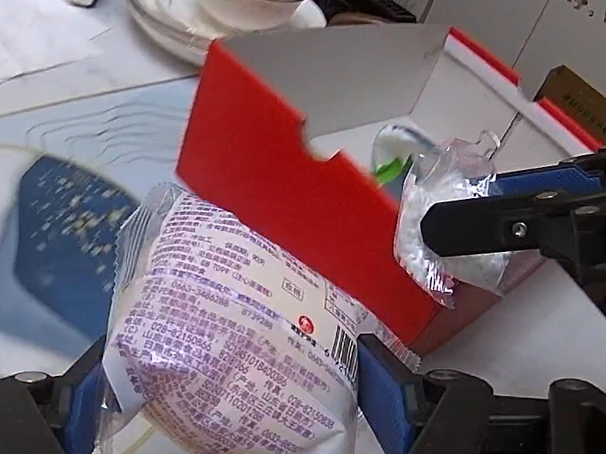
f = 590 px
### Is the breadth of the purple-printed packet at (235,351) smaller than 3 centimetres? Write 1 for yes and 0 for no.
0

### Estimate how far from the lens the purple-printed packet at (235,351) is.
Roughly 12.1 centimetres

